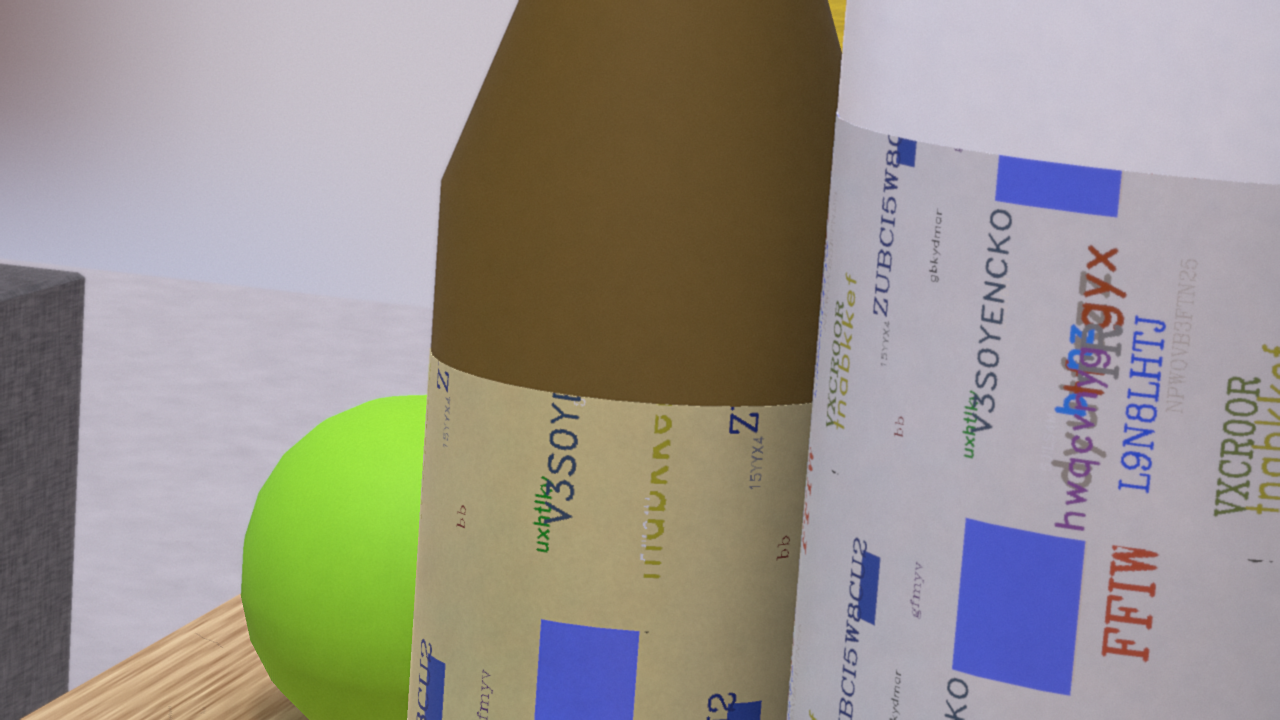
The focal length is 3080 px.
**Question:** Which has more distance from the camera: the point at 539,105 or the point at 1045,688? Answer in JSON.
**Answer:** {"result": "point at 539,105"}

**Question:** does the camera sit more than 0.3 metres from the point at 753,488
Answer in JSON.
**Answer:** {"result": true}

**Question:** Along the viewing direction, how far away is the point at 71,696 in m? Answer in JSON.
**Answer:** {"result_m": 0.643}

**Question:** Which is the far one, the point at 699,427 or the point at 245,462? Answer in JSON.
**Answer:** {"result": "point at 245,462"}

**Question:** Any idea how far the point at 617,324 is from the point at 753,488 in m? Answer in JSON.
**Answer:** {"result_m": 0.028}

**Question:** the depth at the point at 617,324 in m? Answer in JSON.
**Answer:** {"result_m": 0.389}

